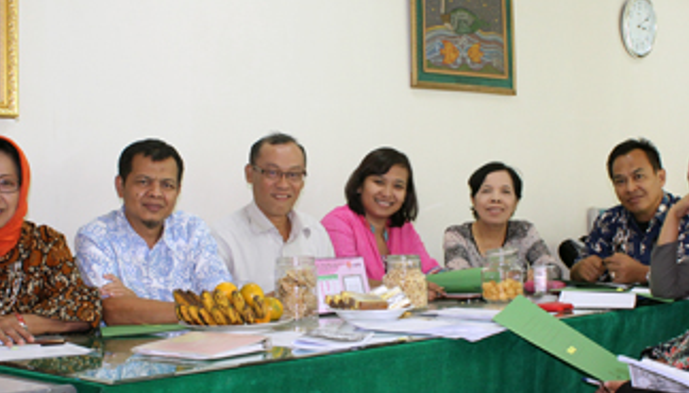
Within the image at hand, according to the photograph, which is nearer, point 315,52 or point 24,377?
point 24,377

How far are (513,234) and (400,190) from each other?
654 millimetres

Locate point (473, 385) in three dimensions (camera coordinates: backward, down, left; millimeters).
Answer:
(-2147, 444, -302)

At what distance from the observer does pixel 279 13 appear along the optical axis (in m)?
3.95

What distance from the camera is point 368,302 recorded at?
2357 mm

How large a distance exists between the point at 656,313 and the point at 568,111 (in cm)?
296

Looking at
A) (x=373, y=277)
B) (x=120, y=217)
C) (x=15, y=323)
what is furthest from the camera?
(x=373, y=277)

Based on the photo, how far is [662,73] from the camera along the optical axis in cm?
636

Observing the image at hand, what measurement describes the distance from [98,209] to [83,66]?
0.53 m

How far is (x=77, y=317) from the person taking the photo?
2.34 m

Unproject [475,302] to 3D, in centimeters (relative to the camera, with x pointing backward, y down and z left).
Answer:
(-281, 33, -40)

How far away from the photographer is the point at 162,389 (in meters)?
1.64

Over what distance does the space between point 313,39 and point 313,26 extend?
58mm

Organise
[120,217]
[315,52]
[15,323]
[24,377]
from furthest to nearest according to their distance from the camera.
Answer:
[315,52]
[120,217]
[15,323]
[24,377]

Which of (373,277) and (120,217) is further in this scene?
(373,277)

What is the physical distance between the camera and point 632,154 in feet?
12.5

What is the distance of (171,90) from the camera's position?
11.7ft

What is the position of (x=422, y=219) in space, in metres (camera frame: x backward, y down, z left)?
(-4.62, 0.12, -0.39)

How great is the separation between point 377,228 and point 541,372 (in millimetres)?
1361

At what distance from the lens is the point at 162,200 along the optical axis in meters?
2.79

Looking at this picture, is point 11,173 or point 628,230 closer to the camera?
point 11,173

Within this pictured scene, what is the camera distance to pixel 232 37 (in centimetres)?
376

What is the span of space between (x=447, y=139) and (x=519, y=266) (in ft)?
6.24
